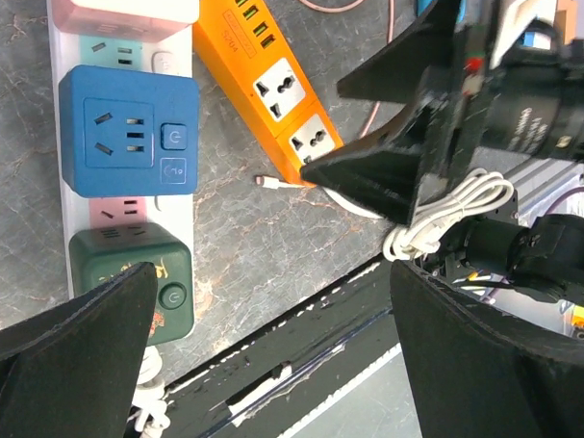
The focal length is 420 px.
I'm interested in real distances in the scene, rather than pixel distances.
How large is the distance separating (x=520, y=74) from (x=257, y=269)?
0.236 metres

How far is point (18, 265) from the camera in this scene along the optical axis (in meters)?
0.253

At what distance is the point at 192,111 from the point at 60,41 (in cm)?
8.5

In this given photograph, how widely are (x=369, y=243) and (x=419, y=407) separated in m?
0.318

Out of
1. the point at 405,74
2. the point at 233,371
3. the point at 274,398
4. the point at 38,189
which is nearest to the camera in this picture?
the point at 38,189

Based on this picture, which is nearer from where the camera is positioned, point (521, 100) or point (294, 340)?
point (521, 100)

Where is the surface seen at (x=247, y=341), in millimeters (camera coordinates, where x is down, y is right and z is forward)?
(109, -40, 371)

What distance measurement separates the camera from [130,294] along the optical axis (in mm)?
120

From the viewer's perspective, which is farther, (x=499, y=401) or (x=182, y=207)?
(x=182, y=207)

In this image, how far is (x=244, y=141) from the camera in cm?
32.7

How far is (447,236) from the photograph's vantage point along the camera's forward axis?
0.488 m

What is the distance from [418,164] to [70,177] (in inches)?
6.90

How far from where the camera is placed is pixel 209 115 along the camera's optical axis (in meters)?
0.306

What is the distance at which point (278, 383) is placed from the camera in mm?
397

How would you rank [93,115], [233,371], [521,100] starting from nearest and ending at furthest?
[93,115], [521,100], [233,371]

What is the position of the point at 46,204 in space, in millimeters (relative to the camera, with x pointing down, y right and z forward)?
(-9, -155, 256)

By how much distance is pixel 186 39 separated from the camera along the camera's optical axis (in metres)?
0.256

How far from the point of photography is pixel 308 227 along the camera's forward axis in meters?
0.381

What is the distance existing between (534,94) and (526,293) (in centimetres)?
30.6

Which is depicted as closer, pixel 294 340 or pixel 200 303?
pixel 200 303

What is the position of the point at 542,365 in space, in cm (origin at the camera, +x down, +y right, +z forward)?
(2.3, 3.9, 6.5)

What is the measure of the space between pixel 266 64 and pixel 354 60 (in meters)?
0.115

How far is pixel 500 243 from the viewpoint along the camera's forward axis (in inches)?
18.60
